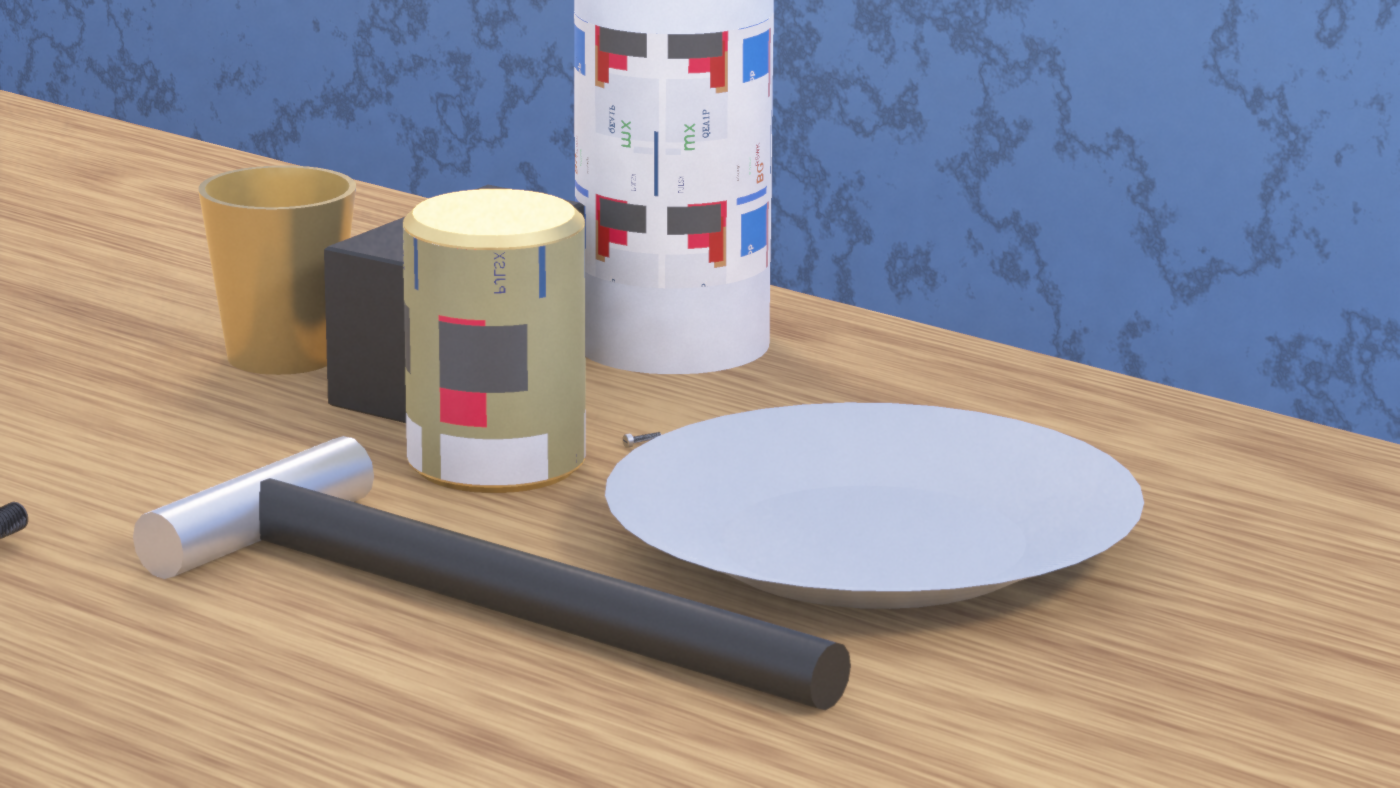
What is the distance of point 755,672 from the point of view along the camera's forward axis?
57.12 inches

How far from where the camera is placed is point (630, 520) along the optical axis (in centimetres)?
156.5

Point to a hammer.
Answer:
(479, 573)

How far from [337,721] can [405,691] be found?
1.38 inches

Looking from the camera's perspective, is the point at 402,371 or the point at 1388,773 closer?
the point at 1388,773

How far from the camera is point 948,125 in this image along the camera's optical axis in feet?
6.713

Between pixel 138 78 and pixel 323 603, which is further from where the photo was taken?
pixel 138 78

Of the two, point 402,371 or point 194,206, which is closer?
point 402,371

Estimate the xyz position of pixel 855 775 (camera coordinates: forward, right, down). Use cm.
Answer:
(139.8, 5.4, 13.1)

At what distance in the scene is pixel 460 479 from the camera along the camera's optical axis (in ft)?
5.427

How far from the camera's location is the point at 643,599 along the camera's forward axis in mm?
1485

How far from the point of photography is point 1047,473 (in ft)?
5.381

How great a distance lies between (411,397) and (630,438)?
0.101 m

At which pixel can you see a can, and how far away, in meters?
[495, 340], 1.632 meters

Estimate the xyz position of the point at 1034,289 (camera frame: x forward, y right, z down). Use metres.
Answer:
(2.037, 0.168, -0.052)

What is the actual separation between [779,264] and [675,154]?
1.244 ft

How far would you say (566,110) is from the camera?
2214mm

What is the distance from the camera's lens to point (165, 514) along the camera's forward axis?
5.113 ft

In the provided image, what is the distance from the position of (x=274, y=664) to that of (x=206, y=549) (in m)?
0.095
